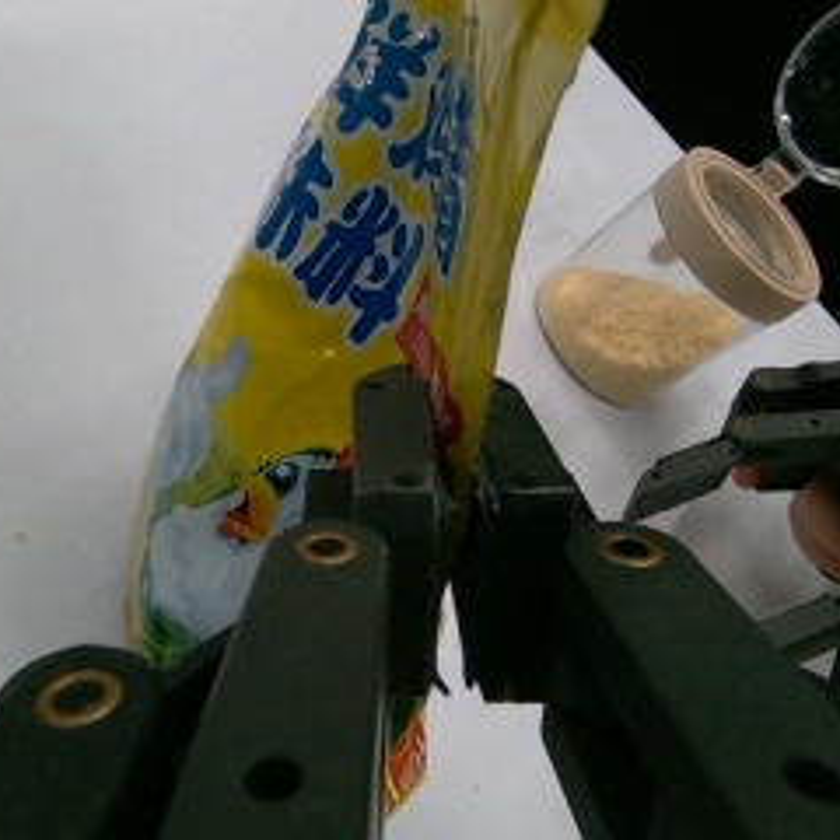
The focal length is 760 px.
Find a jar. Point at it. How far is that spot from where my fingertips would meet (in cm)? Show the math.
Where the fingertips would meet: at (421, 433), depth ≈ 11.2 cm
Jar: at (694, 271), depth ≈ 29.9 cm
Ahead = object depth - fingertip depth = 29.9 - 11.2 = 18.7 cm
Right of the fingertips ≈ 12.5 cm
Down from the fingertips ≈ -6.1 cm
Straight-line distance = √(ahead² + right² + down²) = √(18.7² + 12.5² + (-6.1)²) = 23.3 cm
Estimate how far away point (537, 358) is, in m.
0.348
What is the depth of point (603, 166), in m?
0.481
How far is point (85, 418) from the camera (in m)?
0.219
